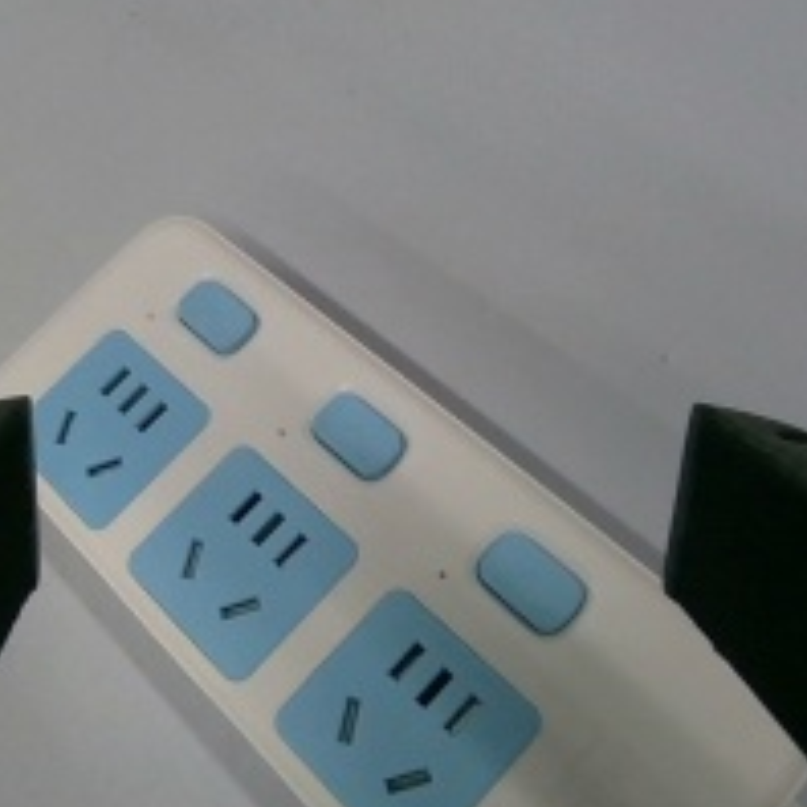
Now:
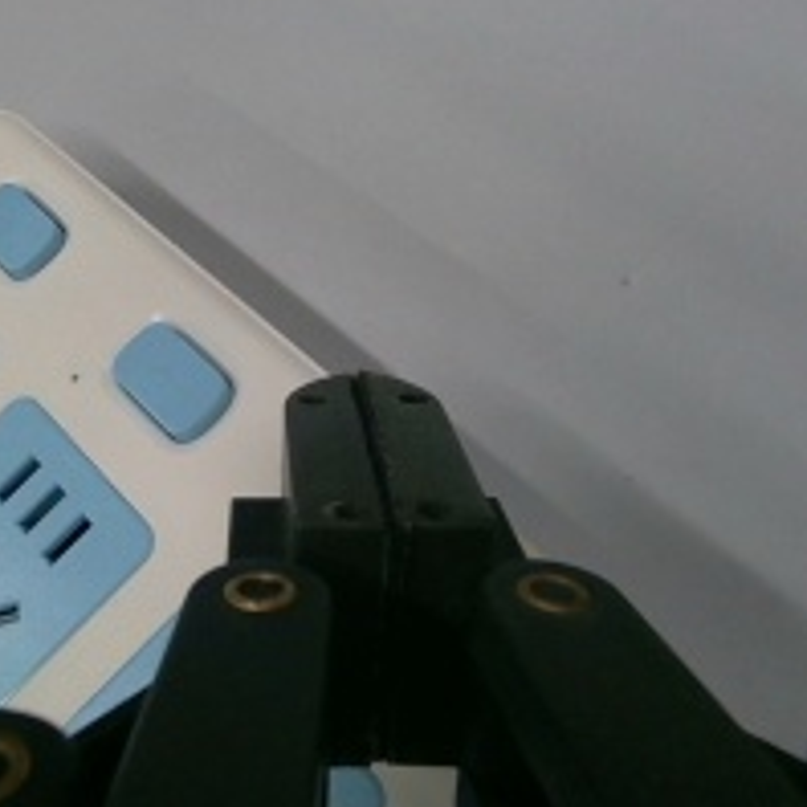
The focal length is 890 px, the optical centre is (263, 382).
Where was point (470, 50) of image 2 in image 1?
[536, 172]
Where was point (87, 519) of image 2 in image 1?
[304, 535]
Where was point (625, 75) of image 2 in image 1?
[656, 199]
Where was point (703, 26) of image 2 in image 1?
[712, 164]
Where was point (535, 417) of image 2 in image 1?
[601, 457]
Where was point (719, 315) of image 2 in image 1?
[730, 385]
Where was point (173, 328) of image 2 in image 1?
[354, 396]
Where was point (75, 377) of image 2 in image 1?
[282, 431]
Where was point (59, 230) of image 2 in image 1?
[253, 318]
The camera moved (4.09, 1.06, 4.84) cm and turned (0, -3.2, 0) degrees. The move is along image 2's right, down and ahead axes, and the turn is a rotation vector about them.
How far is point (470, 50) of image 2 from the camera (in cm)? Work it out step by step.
Same point in image 1: (536, 172)
Lens distortion: small
With the camera's turn undone = (536, 172) rotated by (0, 3.2, 0) degrees = (591, 168)
Shift in x = 591 - 470 = 121 px
Pixels from centre = 591 - 263 = 328 px
Depth = (focal length * move right - pixels from centre * move ahead) / shift = (890 * 4.09 - 328 * 4.84) / 121 = (3640.1 - 1587.52) / 121 = 2052.58 / 121 = 17.0 cm
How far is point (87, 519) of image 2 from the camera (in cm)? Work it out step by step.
Same point in image 1: (304, 535)
Lens distortion: small
With the camera's turn undone = (304, 535) rotated by (0, 3.2, 0) degrees = (354, 536)
Shift in x = 354 - 87 = 267 px
Pixels from centre = 354 - 263 = 91 px
Depth = (focal length * move right - pixels from centre * move ahead) / shift = (890 * 4.09 - 91 * 4.84) / 267 = (3640.1 - 440.44) / 267 = 3199.66 / 267 = 12.0 cm
